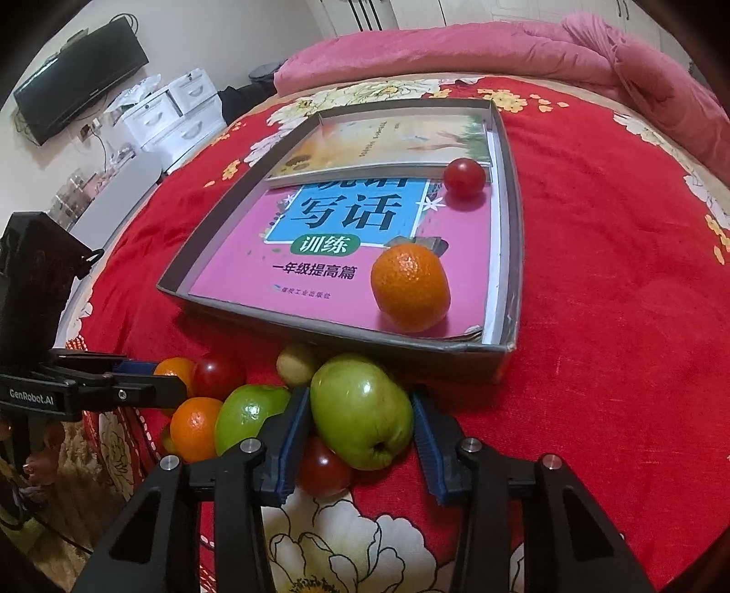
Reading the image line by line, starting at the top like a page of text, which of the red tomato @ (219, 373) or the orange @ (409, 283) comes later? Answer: the red tomato
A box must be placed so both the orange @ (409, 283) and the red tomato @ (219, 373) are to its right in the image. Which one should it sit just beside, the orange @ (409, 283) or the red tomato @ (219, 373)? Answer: the red tomato
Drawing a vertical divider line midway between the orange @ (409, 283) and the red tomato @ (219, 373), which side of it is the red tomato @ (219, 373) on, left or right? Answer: left
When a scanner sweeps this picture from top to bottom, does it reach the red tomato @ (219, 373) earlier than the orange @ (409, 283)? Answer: no
